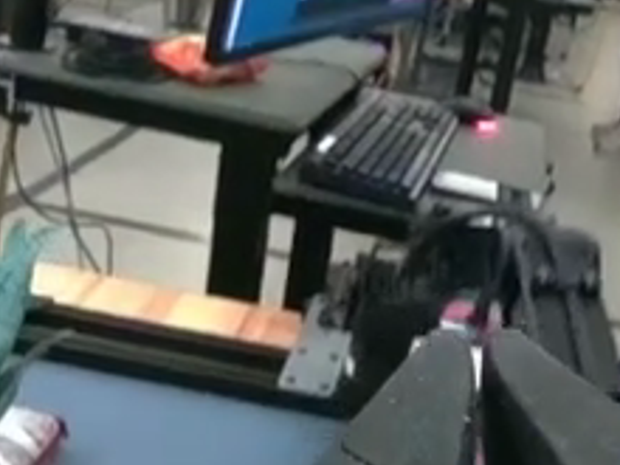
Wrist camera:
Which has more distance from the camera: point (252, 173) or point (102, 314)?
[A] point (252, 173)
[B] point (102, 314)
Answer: [A] point (252, 173)
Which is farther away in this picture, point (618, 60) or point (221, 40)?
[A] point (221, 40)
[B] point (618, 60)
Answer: [B] point (618, 60)
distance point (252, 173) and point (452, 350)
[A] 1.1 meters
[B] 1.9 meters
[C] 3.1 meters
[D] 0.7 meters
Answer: [A] 1.1 meters
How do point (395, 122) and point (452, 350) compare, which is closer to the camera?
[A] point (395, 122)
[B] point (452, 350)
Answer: [B] point (452, 350)
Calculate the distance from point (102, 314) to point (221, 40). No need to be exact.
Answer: 0.4 meters
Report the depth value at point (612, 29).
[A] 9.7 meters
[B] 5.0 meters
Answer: [B] 5.0 meters
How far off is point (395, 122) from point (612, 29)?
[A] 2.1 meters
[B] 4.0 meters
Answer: [B] 4.0 meters
